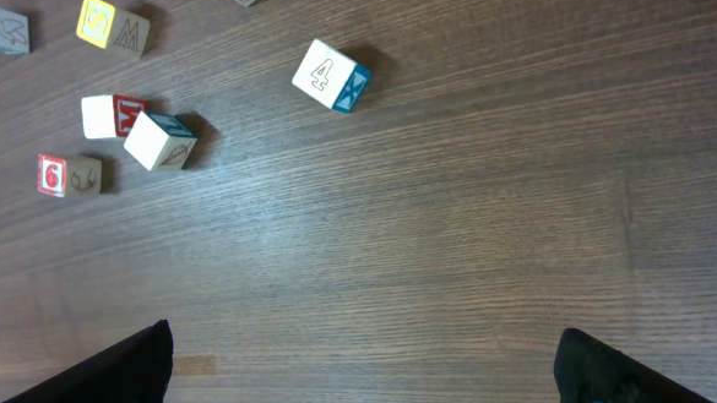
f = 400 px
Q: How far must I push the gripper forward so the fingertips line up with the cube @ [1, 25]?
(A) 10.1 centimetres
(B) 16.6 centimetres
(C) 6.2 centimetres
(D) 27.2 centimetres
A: D
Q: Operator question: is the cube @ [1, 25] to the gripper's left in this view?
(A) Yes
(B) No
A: A
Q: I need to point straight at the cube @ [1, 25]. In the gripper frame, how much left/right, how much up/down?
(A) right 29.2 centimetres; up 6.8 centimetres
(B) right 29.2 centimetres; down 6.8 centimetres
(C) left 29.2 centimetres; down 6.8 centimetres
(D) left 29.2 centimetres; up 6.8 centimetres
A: D
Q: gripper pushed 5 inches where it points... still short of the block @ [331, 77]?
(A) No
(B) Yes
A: B
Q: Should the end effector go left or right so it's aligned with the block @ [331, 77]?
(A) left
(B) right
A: A
